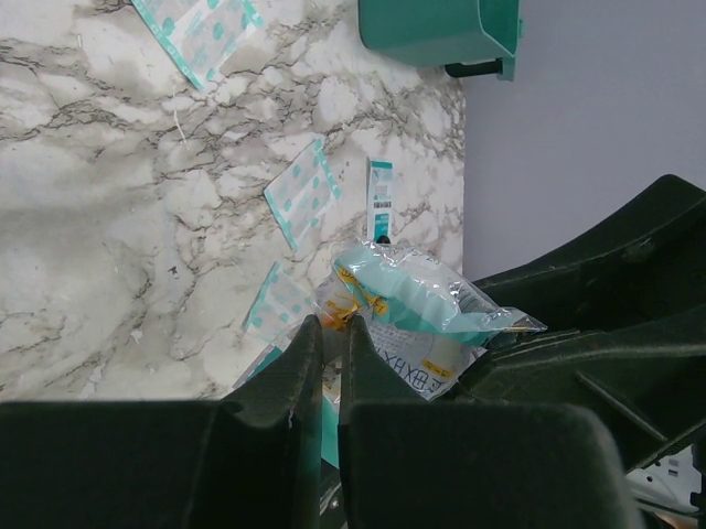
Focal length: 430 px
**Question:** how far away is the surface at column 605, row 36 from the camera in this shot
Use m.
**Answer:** 0.633 m

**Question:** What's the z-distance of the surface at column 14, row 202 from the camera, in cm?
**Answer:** 20.8 cm

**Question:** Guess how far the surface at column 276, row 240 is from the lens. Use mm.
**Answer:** 369 mm

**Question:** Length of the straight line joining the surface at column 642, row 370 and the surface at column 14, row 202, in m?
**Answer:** 0.277 m

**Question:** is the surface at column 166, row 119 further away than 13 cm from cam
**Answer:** yes

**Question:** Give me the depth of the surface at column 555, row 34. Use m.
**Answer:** 0.666 m

